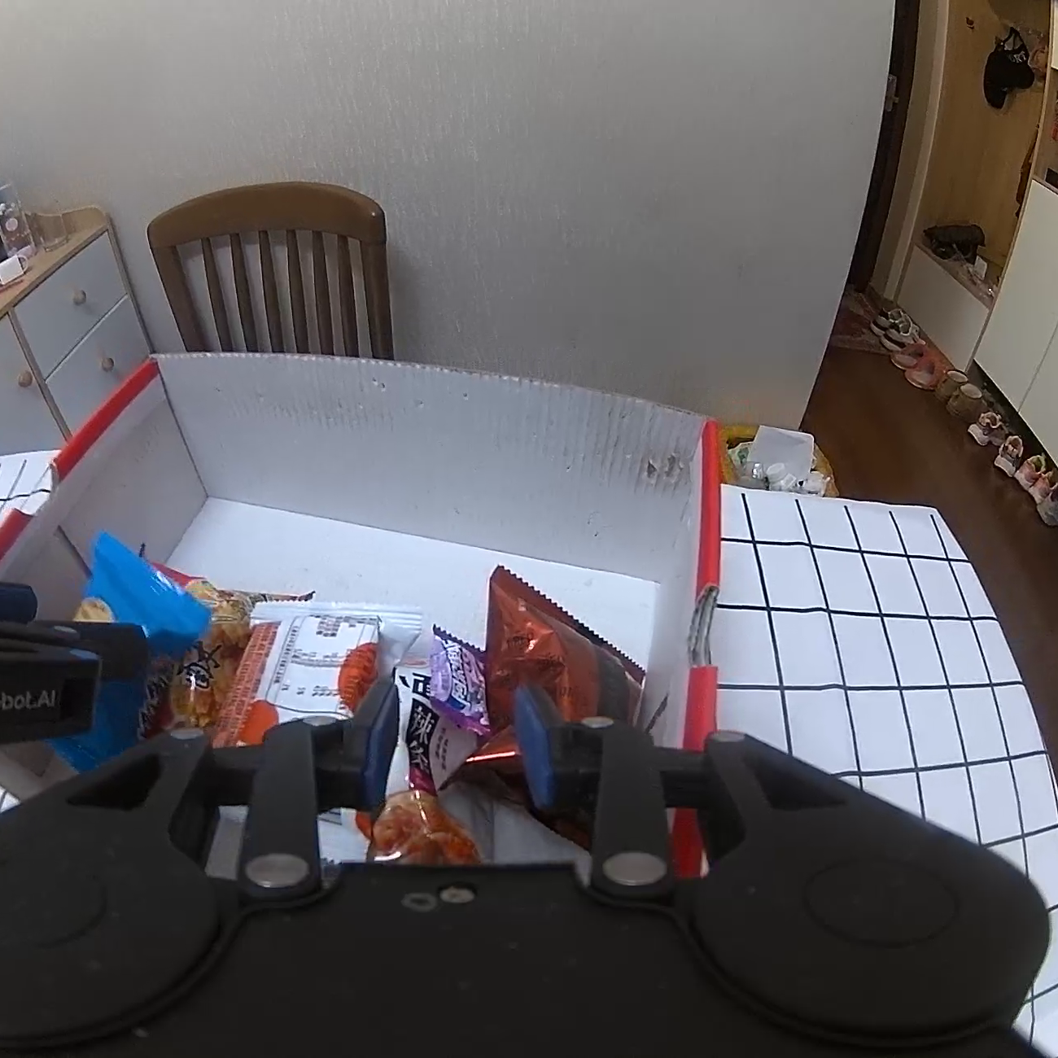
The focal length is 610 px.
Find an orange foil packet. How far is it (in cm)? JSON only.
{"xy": [537, 644], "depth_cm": 22.2}
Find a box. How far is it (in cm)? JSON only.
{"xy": [343, 479], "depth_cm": 31.5}
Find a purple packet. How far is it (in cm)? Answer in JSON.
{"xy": [456, 662], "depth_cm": 23.2}
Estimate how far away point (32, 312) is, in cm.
68.3
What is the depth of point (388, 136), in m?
0.745
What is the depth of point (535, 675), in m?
0.217
